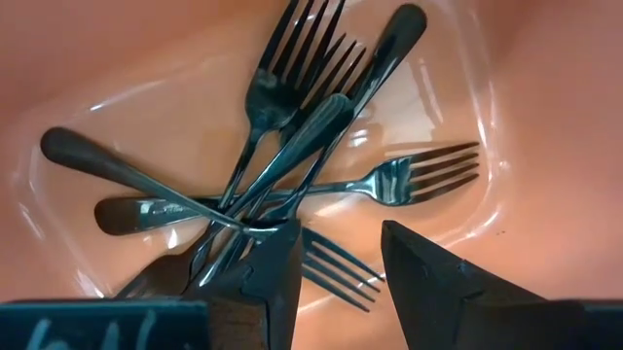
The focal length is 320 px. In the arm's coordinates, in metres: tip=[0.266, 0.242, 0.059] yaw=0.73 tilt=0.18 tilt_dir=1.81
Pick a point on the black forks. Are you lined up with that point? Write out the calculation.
Black forks: at (291, 146)
Going straight down, the gripper lands at: (324, 194)
Gap right in the image ≈ -0.017 m
Gap up in the image ≈ 0.026 m
Image right, in the arm's axes = (cos(yaw), sin(yaw)) = (cos(0.73), sin(0.73)) = (0.745, 0.667)
Image up, in the arm's axes = (-sin(yaw), cos(yaw)) = (-0.667, 0.745)
Move = gap right × image right + gap up × image up = -0.017 × (0.745, 0.667) + 0.026 × (-0.667, 0.745) = (-0.030, 0.008) m
Goal = tip + move = (0.266, 0.242) + (-0.030, 0.008) = (0.236, 0.250) m
Length of the move = √((-0.030)² + 0.008²) = 0.031 m
Lined up (within 0.02 m)? 0.031 ≥ 0.02, so no
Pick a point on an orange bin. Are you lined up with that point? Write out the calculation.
Orange bin: at (146, 58)
Going straight down, the gripper lands at: (324, 194)
Gap right in the image ≈ -0.080 m
Gap up in the image ≈ 0.066 m
Image right, in the arm's axes = (cos(yaw), sin(yaw)) = (cos(0.73), sin(0.73)) = (0.745, 0.667)
Image up, in the arm's axes = (-sin(yaw), cos(yaw)) = (-0.667, 0.745)
Move = gap right × image right + gap up × image up = -0.080 × (0.745, 0.667) + 0.066 × (-0.667, 0.745) = (-0.104, -0.004) m
Goal = tip + move = (0.266, 0.242) + (-0.104, -0.004) = (0.162, 0.238) m
Length of the move = √((-0.104)² + (-0.004)²) = 0.104 m
Lined up (within 0.02 m)? 0.104 ≥ 0.02, so no
